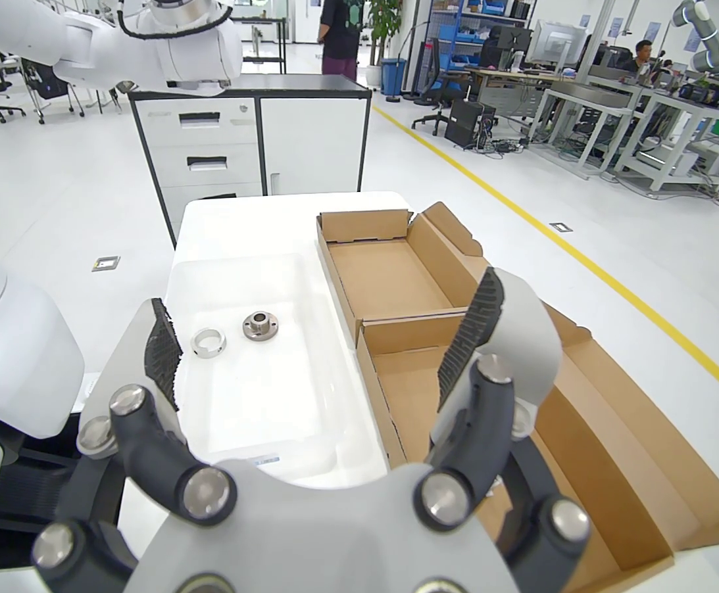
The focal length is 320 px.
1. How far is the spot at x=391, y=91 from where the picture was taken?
4.914 meters
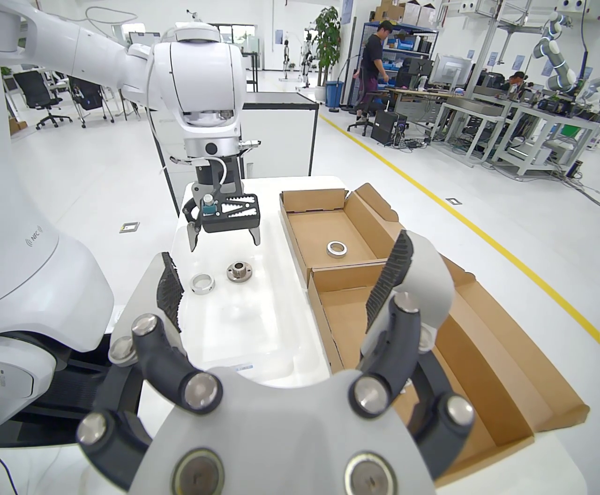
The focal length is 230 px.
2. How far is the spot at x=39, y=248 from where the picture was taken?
0.325 meters
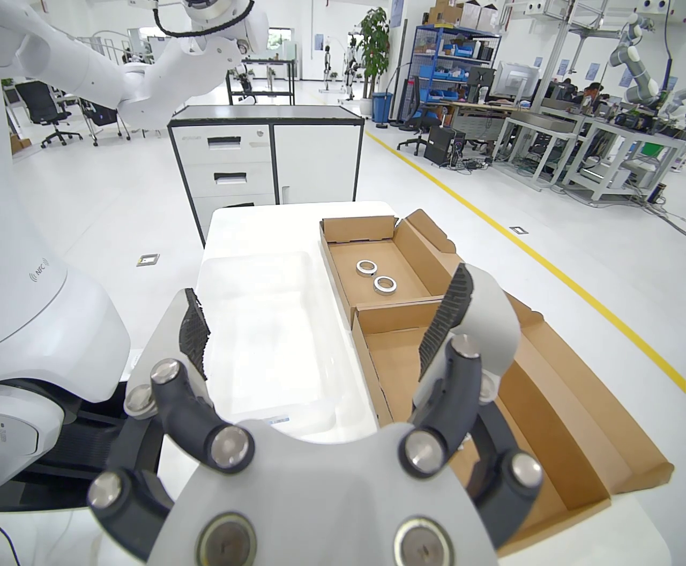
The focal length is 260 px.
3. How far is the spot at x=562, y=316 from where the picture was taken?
1.469 meters
